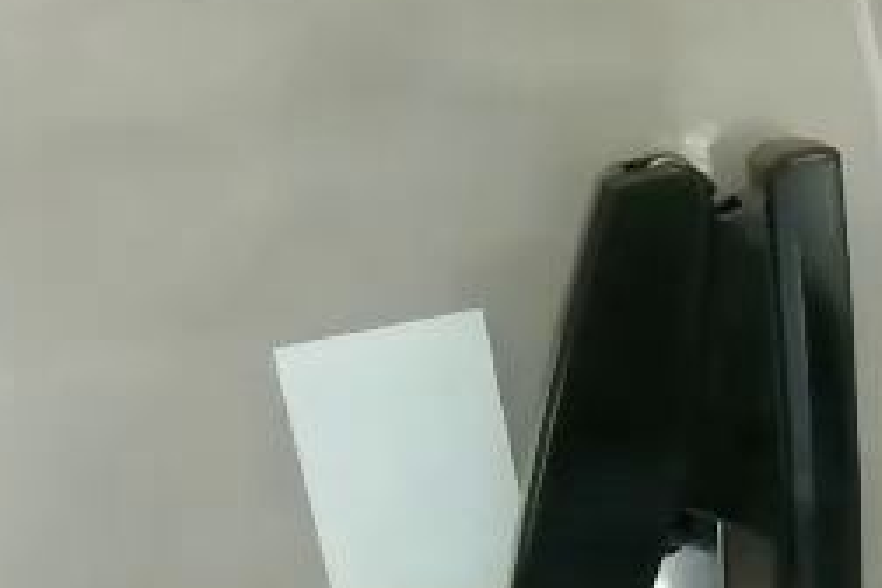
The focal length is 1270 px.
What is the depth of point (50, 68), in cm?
20.0
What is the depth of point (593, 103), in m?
0.190
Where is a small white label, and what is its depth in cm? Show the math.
Location: (393, 407)
Edge pixels: (308, 490), (510, 451)
Apparent span = sqrt((510 - 308)^2 + (490 - 451)^2) = 206 px
Physical span: about 3.5 cm
Distance = focal length * physical span / apparent span = 1270 * 3.5 / 206 = 21.6 cm
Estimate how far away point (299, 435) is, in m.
0.212
